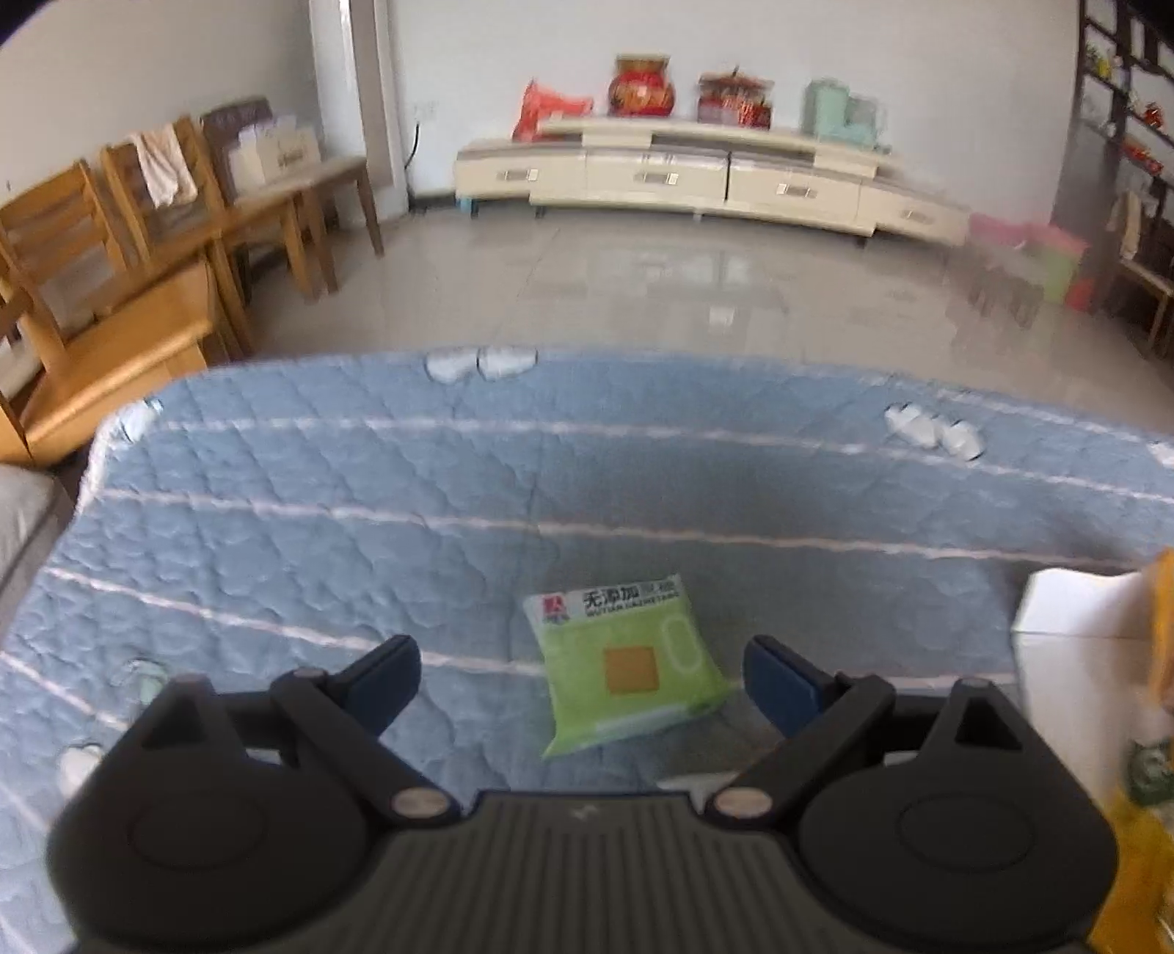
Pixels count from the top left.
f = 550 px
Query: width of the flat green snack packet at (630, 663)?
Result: 5 centimeters.
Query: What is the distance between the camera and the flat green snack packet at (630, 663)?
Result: 15 centimeters.
